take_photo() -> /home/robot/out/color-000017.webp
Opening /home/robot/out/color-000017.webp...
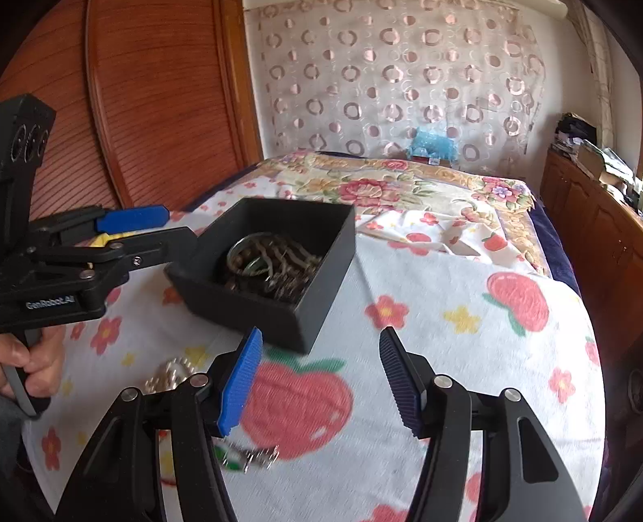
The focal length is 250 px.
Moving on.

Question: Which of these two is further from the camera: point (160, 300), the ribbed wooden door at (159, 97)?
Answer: ribbed wooden door at (159, 97)

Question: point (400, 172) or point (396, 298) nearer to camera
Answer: point (396, 298)

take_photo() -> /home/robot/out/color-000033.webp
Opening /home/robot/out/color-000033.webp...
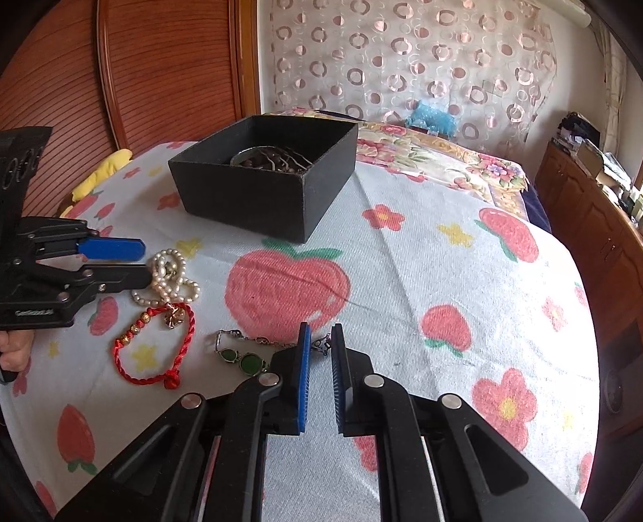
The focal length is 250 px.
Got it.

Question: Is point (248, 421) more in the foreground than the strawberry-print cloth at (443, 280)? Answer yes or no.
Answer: yes

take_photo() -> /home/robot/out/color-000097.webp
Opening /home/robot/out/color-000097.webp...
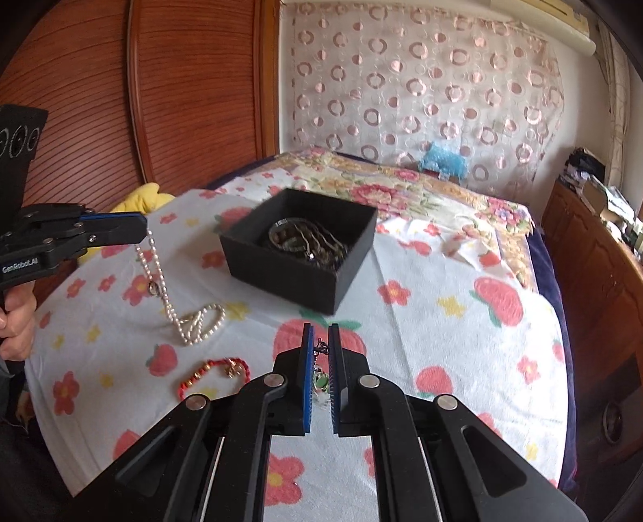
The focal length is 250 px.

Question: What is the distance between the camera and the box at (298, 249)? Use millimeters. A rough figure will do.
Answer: 272

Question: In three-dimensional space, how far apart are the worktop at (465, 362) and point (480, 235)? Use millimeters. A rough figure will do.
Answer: 879

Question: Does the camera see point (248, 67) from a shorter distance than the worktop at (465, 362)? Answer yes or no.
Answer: no

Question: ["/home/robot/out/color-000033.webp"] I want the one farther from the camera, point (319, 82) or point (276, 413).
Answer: point (319, 82)

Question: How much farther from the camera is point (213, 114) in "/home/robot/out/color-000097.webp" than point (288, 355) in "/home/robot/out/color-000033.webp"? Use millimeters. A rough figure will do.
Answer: 829

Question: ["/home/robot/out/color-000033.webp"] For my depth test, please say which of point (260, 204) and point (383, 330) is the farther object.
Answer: point (260, 204)

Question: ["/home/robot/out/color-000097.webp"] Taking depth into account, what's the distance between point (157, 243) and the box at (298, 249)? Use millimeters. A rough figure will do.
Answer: 229

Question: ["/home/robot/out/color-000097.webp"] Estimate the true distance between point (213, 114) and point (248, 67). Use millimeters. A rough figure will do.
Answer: 343

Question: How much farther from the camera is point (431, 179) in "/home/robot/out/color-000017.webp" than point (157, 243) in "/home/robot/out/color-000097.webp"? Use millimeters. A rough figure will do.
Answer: 737

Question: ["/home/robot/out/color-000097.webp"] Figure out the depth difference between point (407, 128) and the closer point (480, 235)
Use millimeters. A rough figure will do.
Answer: 838

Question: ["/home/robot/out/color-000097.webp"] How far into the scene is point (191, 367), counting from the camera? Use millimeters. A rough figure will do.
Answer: 182

